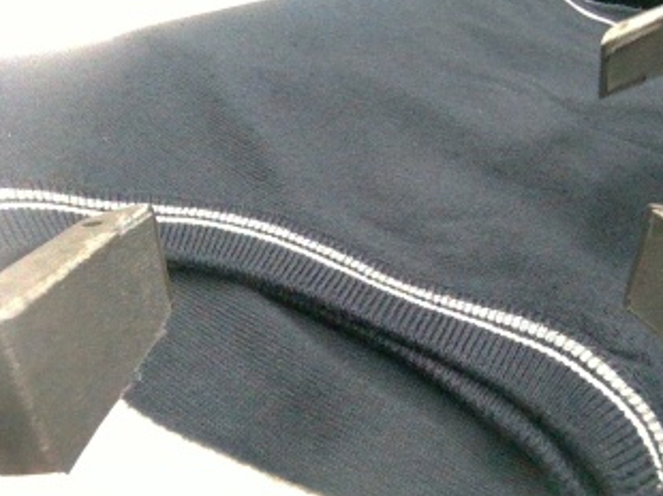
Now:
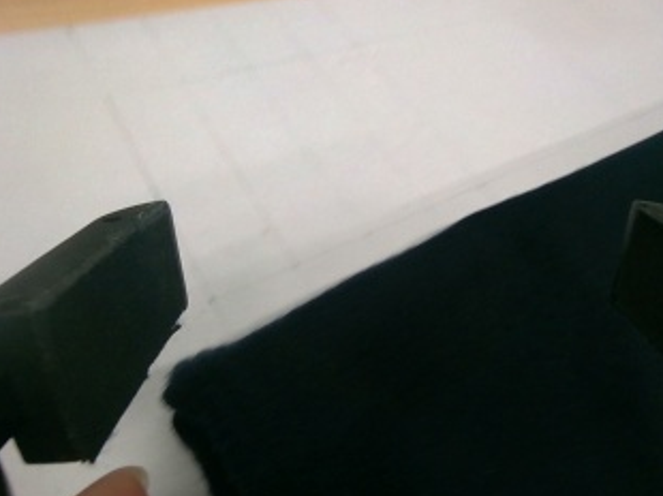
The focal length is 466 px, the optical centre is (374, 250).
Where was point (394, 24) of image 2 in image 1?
out of view
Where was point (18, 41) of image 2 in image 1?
out of view
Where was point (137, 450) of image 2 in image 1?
out of view
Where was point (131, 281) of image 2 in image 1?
on the gripper
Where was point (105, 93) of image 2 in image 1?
out of view
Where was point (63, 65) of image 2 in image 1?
out of view
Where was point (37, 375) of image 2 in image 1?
on the gripper
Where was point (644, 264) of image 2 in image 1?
on the gripper
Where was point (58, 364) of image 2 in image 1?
on the gripper
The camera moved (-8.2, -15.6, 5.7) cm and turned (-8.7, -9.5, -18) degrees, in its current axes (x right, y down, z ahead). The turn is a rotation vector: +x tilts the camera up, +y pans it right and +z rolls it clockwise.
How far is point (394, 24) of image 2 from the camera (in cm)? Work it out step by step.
Same point in image 1: out of view, so can't triangulate
Depth ≈ 25.9 cm
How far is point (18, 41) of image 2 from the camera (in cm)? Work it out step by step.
Same point in image 1: out of view, so can't triangulate
Depth ≈ 19.5 cm
